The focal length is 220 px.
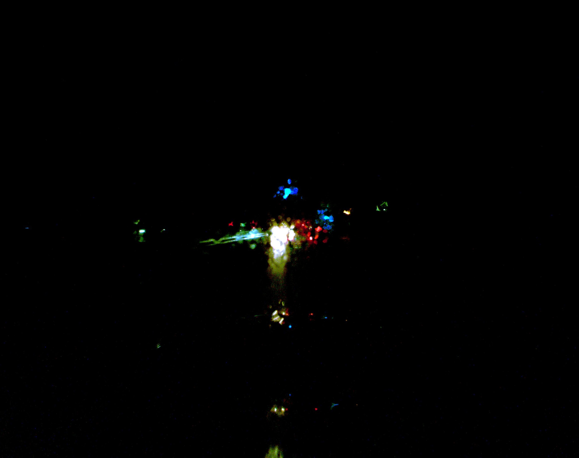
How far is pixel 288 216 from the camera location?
500 inches

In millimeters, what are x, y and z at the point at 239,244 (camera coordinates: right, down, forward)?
(-11580, 3522, 46499)

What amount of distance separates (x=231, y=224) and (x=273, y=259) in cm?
3753

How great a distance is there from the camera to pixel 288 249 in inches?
498

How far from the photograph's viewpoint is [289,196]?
2294 cm

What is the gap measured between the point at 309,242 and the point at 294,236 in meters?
0.96

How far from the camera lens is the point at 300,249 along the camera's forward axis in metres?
12.5

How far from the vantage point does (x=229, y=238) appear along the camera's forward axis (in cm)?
4603

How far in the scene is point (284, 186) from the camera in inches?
900

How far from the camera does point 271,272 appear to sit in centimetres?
756

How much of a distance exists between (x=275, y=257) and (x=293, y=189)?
1321 centimetres

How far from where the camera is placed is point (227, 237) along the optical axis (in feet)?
151

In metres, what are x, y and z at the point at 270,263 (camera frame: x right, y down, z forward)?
(-0.97, 1.53, 9.29)

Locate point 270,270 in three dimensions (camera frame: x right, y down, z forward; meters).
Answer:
(-0.85, 1.54, 7.99)

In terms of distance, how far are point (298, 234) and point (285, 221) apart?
3.52 ft

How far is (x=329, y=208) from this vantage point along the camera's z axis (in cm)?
2300
